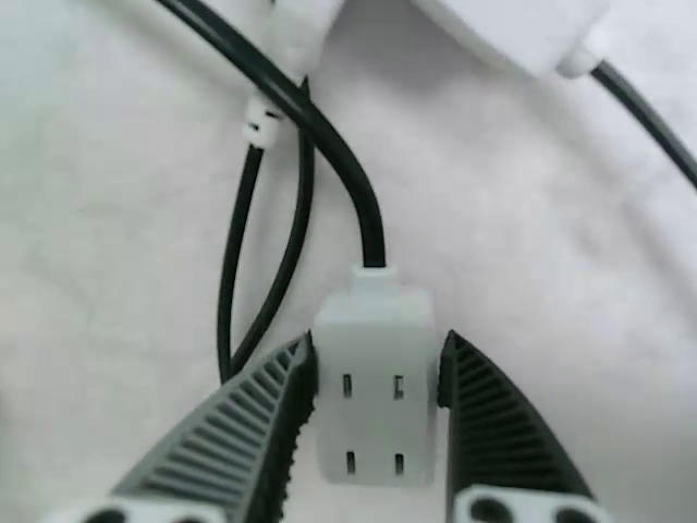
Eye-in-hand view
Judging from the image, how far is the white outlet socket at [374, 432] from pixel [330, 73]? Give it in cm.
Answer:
I'd say 8.6 cm.
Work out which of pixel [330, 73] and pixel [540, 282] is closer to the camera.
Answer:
Pixel [330, 73] sits closer.
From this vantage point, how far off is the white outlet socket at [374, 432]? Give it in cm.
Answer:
The depth is 12.1 cm.
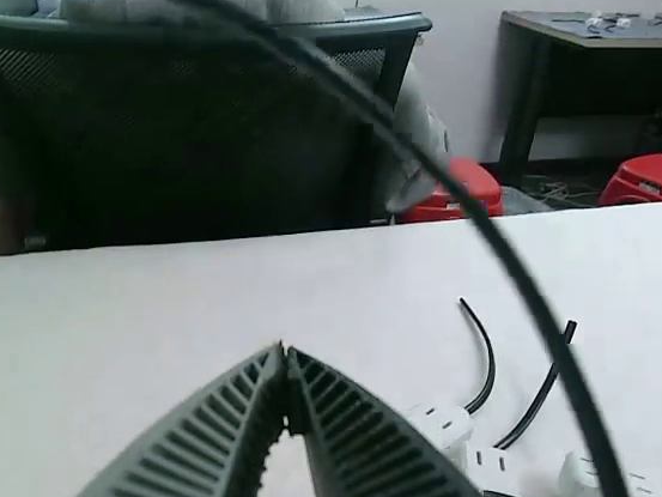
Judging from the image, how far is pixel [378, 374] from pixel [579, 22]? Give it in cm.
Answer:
I'd say 209.0 cm.
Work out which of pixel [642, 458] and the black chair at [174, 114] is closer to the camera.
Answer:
Pixel [642, 458] sits closer.
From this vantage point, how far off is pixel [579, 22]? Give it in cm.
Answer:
The depth is 201.3 cm.
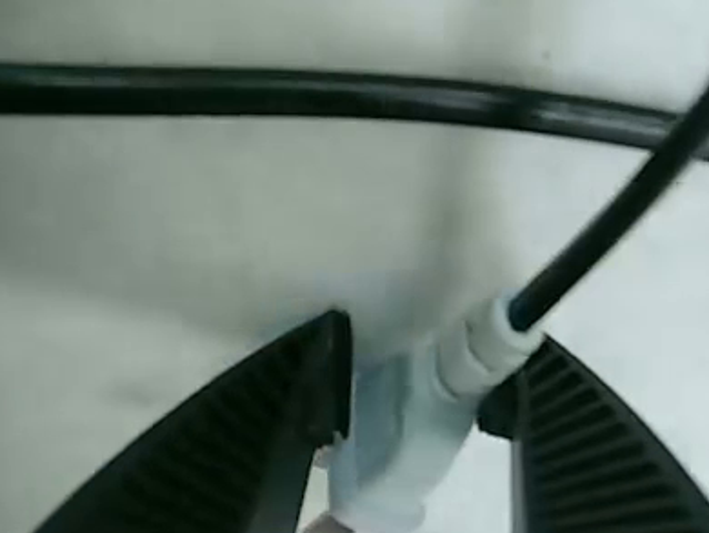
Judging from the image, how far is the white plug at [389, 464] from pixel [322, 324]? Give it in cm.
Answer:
I'd say 2.3 cm.
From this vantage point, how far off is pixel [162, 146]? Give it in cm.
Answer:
The depth is 10.2 cm.
